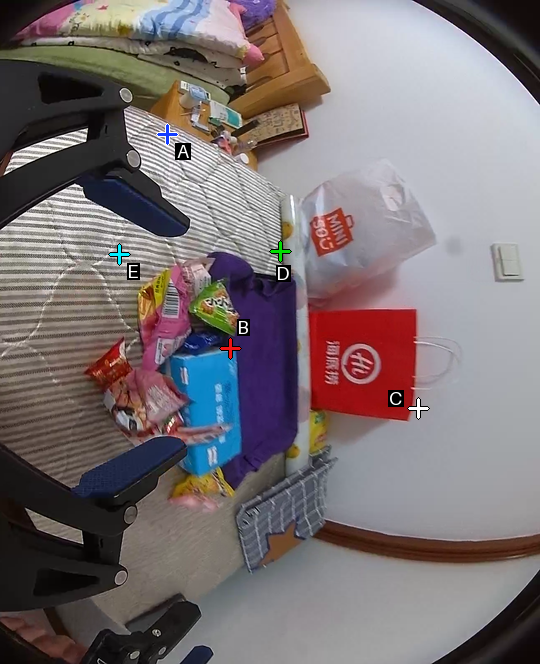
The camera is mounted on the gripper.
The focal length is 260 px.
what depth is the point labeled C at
about 0.518 metres
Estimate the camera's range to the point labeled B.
about 0.331 metres
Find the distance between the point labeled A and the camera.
about 0.274 metres
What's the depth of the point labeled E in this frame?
about 0.250 metres
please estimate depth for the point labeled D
about 0.530 metres
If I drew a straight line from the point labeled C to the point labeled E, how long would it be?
about 0.670 metres
